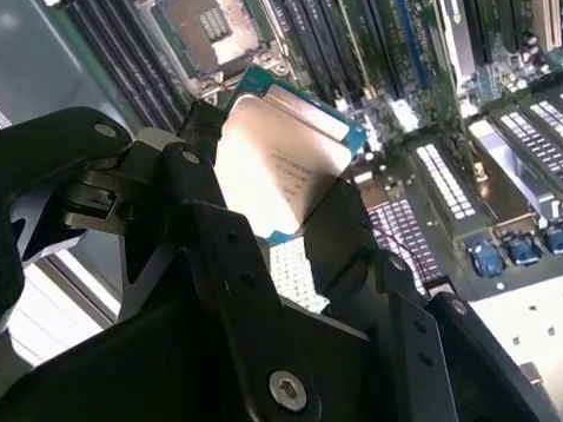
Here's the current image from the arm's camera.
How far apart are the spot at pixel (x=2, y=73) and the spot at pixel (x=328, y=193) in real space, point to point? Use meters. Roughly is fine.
I'd say 0.18 meters.

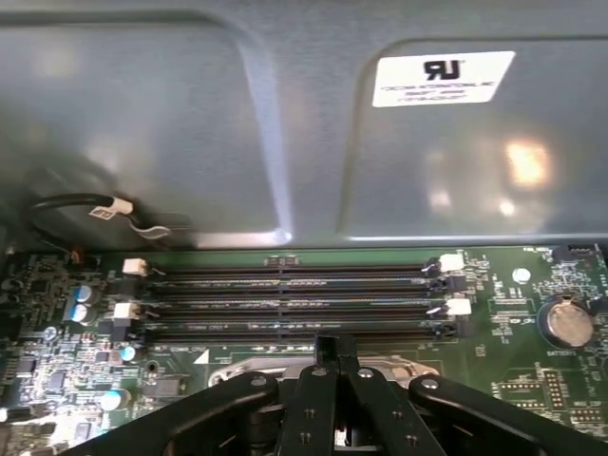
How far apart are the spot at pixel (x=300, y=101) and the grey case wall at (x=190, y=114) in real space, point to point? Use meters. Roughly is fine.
I'd say 0.03 meters.

